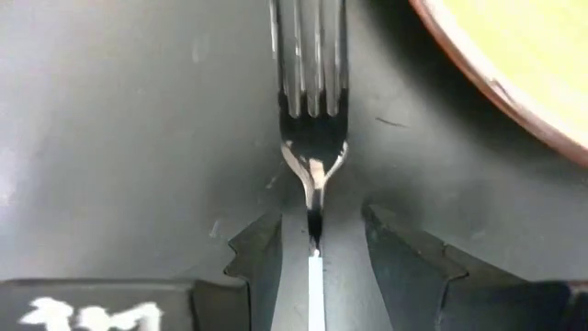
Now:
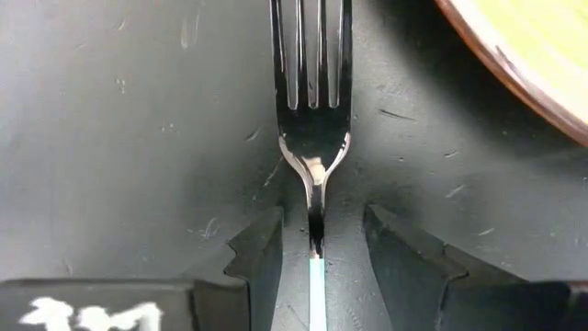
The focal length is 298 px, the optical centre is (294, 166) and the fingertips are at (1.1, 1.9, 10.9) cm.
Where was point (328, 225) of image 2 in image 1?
[328, 226]
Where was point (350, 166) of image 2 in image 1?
[349, 171]
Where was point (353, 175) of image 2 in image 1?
[352, 178]
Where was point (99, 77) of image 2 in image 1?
[119, 85]
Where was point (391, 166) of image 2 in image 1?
[390, 170]
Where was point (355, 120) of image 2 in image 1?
[353, 128]
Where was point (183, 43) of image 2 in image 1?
[194, 57]
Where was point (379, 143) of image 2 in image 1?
[377, 149]
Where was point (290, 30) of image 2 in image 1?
[291, 45]
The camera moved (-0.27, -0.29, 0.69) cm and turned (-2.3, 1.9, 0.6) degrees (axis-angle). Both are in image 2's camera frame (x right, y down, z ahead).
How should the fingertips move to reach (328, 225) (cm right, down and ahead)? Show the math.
In image 1: (328, 226)
Lens distortion: small
Corrected for the turn = (328, 226) rotated by (2.3, -1.9, -0.6) degrees = (318, 213)
Parallax in y = 213 - 225 = -12 px
Pixels from centre = 213 - 166 = 47 px
Depth = (focal length * move down - pixels from centre * move ahead) / parallax = (298 * (-0.29) - 47 * 0.69) / (-12) = (-86.42 - 32.43) / (-12) = -118.85 / (-12) = 9.9 cm
Right of the camera = (x - centre x) * depth / focal length = (328 - 294) * 9.9 / 298 = 1.1 cm
Down from the camera = (y - centre y) * depth / focal length = (225 - 166) * 9.9 / 298 = 2.0 cm
From the fingertips = (right, down, depth) - fingertips = (1.1, 2.0, 9.9) - (1.1, 1.9, 10.9) = (0.0, 0.1, -1.0) cm
Would the fingertips close on that exact spot? yes
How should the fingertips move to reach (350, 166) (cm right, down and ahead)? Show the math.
In image 1: (349, 171)
Lens distortion: small
Corrected for the turn = (349, 171) rotated by (2.3, -1.9, -0.6) degrees = (339, 159)
Parallax in x = 339 - 350 = -11 px
Pixels from centre = 339 - 294 = 45 px
Depth = (focal length * move right - pixels from centre * move ahead) / parallax = (298 * (-0.27) - 45 * 0.69) / (-11) = (-80.46 - 31.05) / (-11) = -111.51 / (-11) = 10.1 cm
Right of the camera = (x - centre x) * depth / focal length = (350 - 294) * 10.1 / 298 = 1.9 cm
Down from the camera = (y - centre y) * depth / focal length = (166 - 166) * 10.1 / 298 = 0.0 cm
From the fingertips = (right, down, depth) - fingertips = (1.9, 0.0, 10.1) - (1.1, 1.9, 10.9) = (0.8, -1.9, -0.8) cm
Would the fingertips close on that exact spot? no
